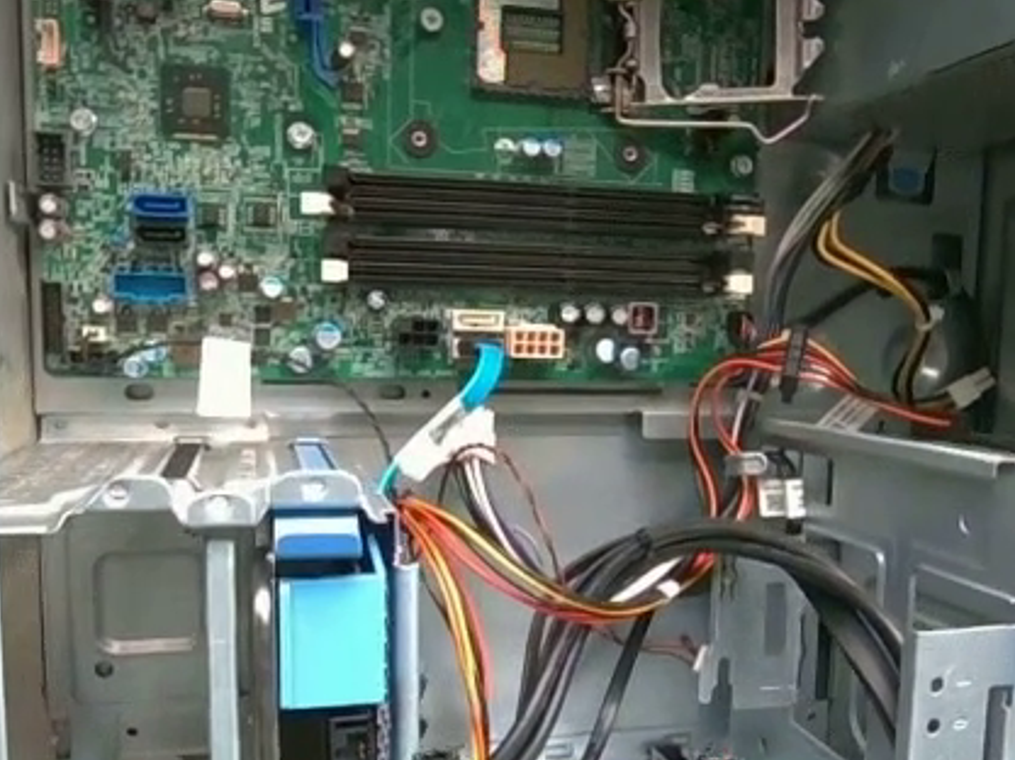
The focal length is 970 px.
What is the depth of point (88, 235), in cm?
30.2
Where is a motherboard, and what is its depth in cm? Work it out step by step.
Location: (349, 137)
Edges: (32, 120), (763, 120)
Size in pixels = 763 - 32 = 731 px
Real size ≈ 24.3 cm
Distance = focal length · real size / size in pixels = 970 · 24.3 / 731 = 32.2 cm
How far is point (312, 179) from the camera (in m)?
0.318
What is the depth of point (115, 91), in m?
0.301
